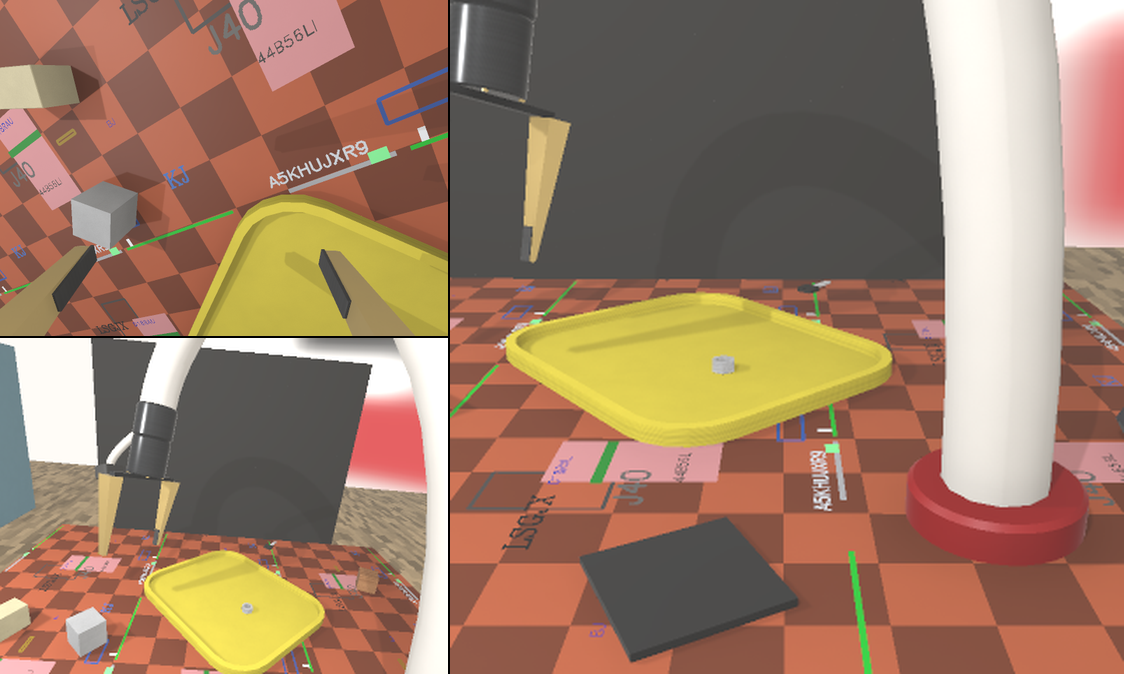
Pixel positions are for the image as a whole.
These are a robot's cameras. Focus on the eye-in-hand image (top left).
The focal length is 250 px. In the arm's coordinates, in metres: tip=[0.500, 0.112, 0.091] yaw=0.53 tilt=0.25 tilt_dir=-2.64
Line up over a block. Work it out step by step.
Block: pixel (103, 213)
Spot straight below the gripper: (241, 185)
Gap right in the picture ≈ -0.099 m
Gap up in the picture ≈ -0.021 m
Picture right, in the arm's axes = (cos(yaw), sin(yaw)) = (cos(0.53), sin(0.53)) = (0.863, 0.506)
Picture up, in the arm's axes = (-sin(yaw), cos(yaw)) = (-0.506, 0.863)
Move = gap right * picture right + gap up * picture up = -0.099 * (0.863, 0.506) + (-0.021) * (-0.506, 0.863) = (-0.075, -0.068) m
New position = tip + move = (0.500, 0.112) + (-0.075, -0.068) = (0.425, 0.044) m
Distance to move = sqrt((-0.075)^2 + (-0.068)^2) = 0.101 m
Lined up before the move (within 0.02 m)? 0.101 >= 0.02, so no
